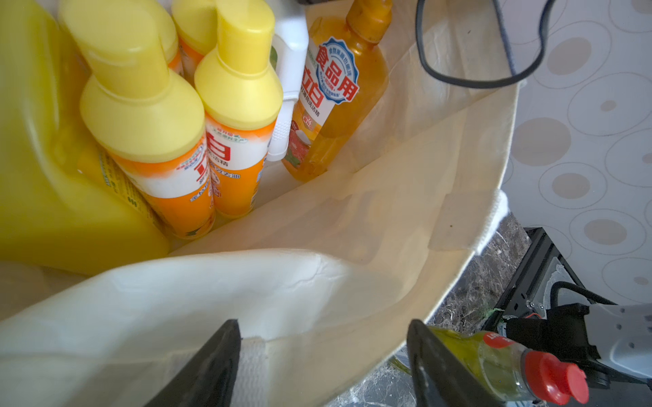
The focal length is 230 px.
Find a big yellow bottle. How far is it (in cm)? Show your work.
Location: (236, 81)
Edge pixels: (205, 111), (282, 102)
Size in the image = √((282 - 205)² + (111 - 102)²) = 78 px
Actual size ≈ 4.6 cm
Distance from the camera = focal length × actual size / size in the image = 230 × 4.6 / 78 = 13.6 cm
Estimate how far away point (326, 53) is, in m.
0.202
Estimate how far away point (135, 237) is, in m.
0.179
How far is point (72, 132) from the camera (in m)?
0.109
